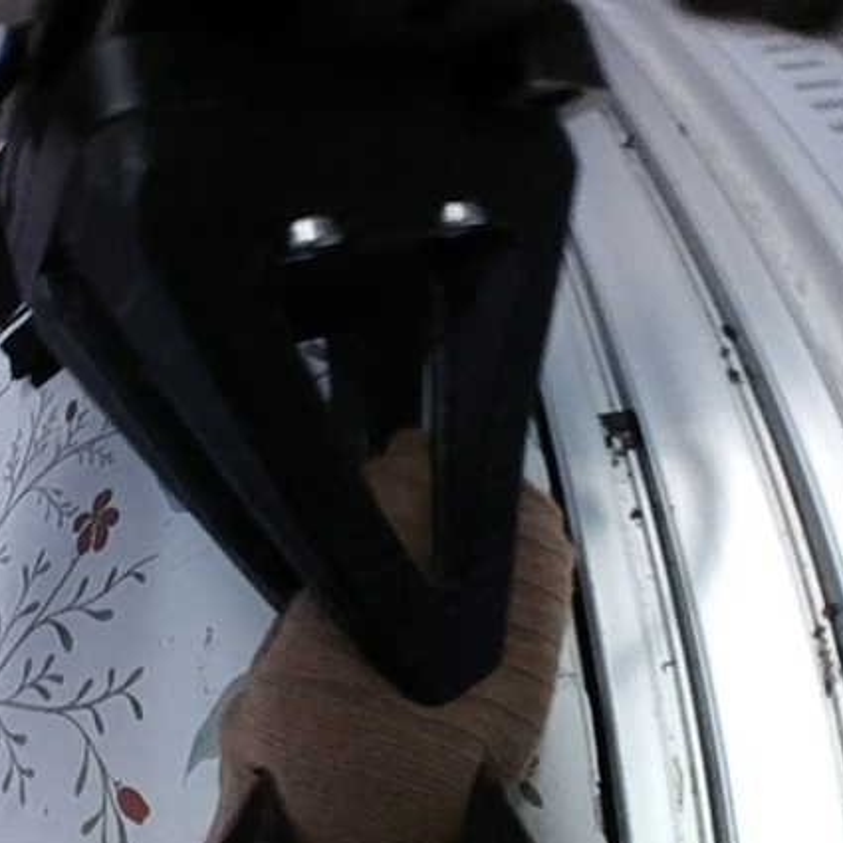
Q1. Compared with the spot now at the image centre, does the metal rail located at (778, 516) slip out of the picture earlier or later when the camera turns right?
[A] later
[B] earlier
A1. A

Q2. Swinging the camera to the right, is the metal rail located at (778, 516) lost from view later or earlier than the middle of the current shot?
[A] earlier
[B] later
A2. B

